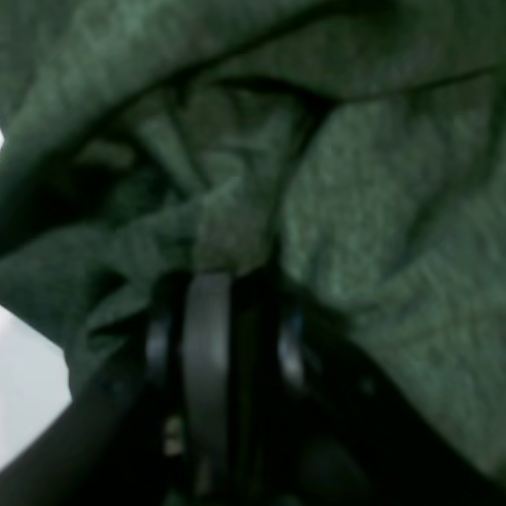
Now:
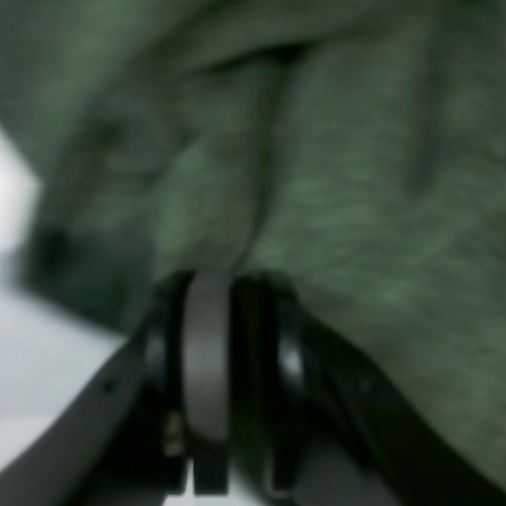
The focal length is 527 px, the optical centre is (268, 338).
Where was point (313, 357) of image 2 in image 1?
on the gripper
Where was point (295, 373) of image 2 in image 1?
on the gripper
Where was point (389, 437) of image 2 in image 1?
on the gripper
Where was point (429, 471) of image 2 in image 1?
on the gripper
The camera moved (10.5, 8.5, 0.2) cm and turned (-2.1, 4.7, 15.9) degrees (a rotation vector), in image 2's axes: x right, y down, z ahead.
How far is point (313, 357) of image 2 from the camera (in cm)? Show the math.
In image 1: it moves with the camera, so can't triangulate
Depth ≈ 8.9 cm
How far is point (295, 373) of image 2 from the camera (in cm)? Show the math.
In image 1: it moves with the camera, so can't triangulate
Depth ≈ 8.8 cm
